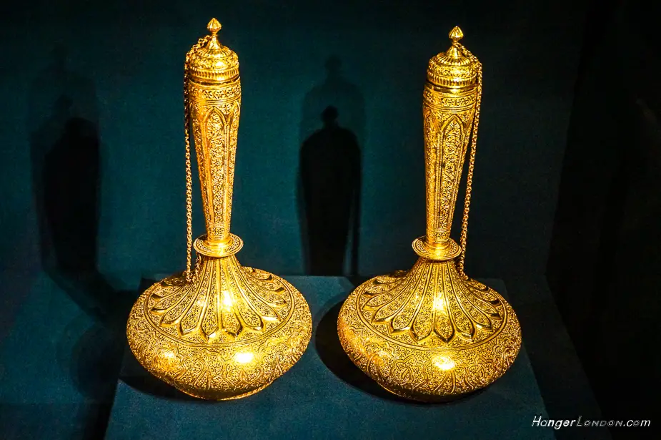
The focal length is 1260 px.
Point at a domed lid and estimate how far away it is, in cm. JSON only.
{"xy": [212, 59], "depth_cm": 89.7}
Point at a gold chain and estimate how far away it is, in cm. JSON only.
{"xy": [188, 164], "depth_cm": 94.7}
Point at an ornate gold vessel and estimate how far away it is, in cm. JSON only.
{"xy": [221, 293], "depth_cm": 98.8}
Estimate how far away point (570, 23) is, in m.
1.05
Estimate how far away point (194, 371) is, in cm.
95.8
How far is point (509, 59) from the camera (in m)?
1.06
